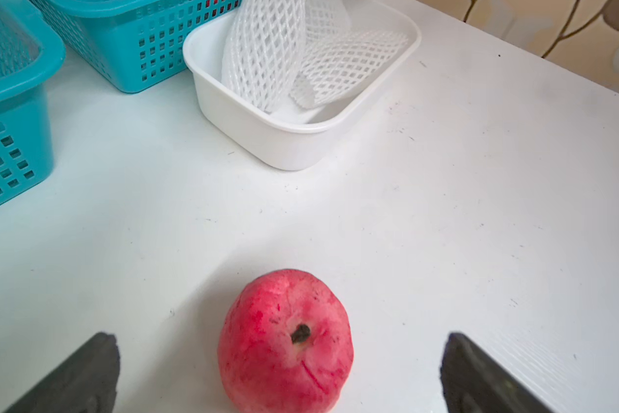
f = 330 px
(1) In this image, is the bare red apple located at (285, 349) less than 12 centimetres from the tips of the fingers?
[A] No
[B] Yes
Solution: [B] Yes
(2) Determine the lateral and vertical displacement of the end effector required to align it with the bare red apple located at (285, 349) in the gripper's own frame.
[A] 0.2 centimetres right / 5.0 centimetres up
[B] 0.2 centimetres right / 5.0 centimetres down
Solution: [B] 0.2 centimetres right / 5.0 centimetres down
